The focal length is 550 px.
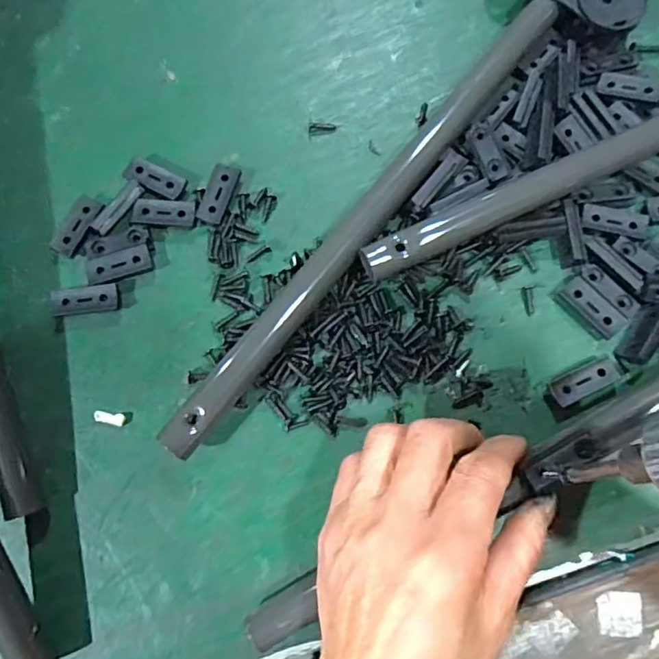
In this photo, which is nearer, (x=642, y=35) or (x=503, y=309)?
(x=503, y=309)

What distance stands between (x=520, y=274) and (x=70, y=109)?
10.83 inches

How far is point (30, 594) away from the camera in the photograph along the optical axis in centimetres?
26.4

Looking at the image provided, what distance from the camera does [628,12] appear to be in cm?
31.0

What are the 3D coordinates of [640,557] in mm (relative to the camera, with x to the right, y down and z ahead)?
(149, 110, 263)

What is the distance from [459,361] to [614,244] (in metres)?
0.106

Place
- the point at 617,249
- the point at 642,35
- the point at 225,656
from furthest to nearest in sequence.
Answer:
the point at 642,35 → the point at 617,249 → the point at 225,656

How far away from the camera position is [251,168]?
1.042 ft

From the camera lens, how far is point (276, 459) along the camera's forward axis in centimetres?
28.3

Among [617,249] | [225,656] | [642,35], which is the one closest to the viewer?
[225,656]

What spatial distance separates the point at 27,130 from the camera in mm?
319

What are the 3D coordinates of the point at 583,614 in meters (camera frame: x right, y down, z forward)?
(0.117, 0.131, 0.252)

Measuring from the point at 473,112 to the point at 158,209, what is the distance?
0.185m

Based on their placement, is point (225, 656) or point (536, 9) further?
point (536, 9)

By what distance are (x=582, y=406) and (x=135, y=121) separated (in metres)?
0.295

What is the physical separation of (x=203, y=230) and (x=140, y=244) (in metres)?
0.035

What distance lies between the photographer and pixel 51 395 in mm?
288

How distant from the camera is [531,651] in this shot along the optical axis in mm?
249

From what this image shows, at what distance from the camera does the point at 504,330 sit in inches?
11.50

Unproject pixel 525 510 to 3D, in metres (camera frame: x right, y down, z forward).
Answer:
(0.083, 0.077, 0.233)

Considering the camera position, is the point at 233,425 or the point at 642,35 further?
the point at 642,35

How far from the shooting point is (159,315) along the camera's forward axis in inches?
11.64

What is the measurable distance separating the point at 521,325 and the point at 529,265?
0.035m
